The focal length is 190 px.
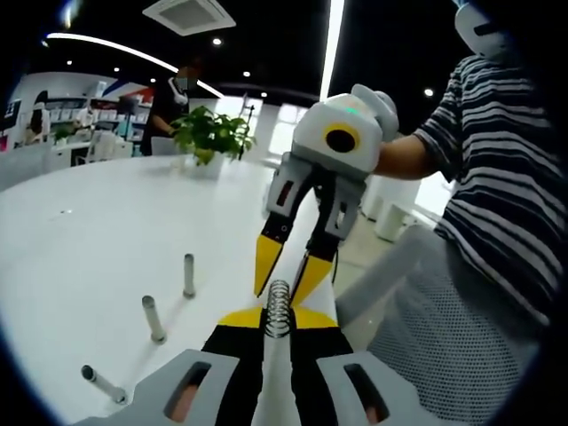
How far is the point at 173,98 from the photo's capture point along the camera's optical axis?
982 millimetres

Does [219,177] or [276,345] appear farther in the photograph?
[219,177]

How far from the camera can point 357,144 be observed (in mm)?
125

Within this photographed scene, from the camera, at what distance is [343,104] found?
4.54 inches

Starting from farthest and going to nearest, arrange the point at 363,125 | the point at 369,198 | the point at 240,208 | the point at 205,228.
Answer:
the point at 369,198, the point at 240,208, the point at 205,228, the point at 363,125

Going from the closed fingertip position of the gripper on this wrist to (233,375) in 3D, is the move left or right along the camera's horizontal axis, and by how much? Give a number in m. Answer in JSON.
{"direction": "left", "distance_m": 0.020}

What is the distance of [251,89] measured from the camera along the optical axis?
3.958 metres

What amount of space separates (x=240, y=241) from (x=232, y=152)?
0.569 meters

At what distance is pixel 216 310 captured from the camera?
0.191 m

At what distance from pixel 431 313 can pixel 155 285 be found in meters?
0.330

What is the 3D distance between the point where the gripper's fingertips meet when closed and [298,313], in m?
0.023

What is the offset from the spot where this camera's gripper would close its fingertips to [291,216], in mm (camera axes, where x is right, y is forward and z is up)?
(4, 43, 62)

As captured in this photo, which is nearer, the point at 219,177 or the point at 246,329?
the point at 246,329

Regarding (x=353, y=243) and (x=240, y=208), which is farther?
(x=353, y=243)

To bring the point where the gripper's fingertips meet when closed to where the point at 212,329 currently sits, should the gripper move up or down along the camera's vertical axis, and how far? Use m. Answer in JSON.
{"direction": "down", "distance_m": 0.057}

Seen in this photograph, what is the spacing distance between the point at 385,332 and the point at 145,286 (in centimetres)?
31.3

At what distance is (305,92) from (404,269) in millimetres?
4777

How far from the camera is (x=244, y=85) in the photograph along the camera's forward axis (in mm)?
3878

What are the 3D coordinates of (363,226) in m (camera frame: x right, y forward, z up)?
(1.781, 3.851, -0.145)

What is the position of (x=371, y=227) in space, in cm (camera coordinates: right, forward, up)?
(203.1, 394.1, -17.1)

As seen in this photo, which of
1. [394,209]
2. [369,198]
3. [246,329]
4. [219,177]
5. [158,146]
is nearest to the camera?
[246,329]

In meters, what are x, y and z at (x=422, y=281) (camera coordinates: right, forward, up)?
(0.176, 0.180, -0.078)

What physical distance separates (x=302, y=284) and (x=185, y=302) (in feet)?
0.471

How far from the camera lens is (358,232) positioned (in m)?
3.390

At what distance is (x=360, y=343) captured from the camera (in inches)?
8.23

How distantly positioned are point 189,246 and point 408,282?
34.1 centimetres

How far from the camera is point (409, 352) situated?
0.438 ft
